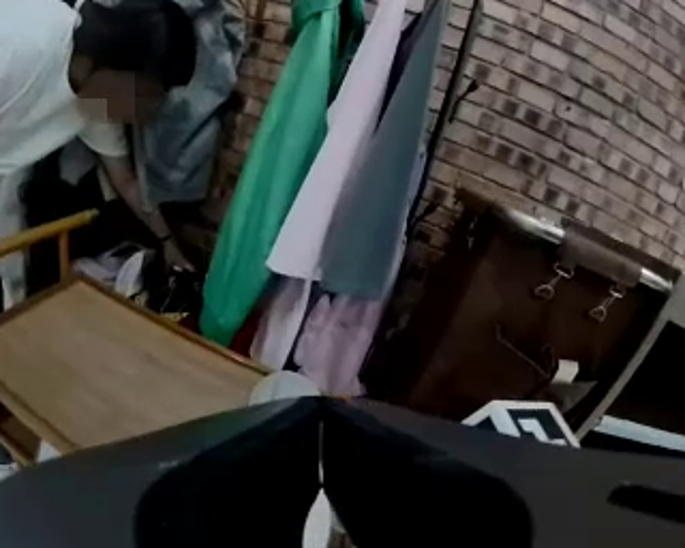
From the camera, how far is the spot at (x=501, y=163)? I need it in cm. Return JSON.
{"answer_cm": 83}
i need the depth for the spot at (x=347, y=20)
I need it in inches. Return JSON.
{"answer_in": 19}
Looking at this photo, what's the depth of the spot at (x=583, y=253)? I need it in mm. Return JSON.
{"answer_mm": 401}
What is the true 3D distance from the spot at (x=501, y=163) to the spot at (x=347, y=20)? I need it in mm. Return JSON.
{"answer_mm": 584}
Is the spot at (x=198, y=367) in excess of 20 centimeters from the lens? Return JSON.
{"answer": true}
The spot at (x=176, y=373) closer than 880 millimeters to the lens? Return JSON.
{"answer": true}
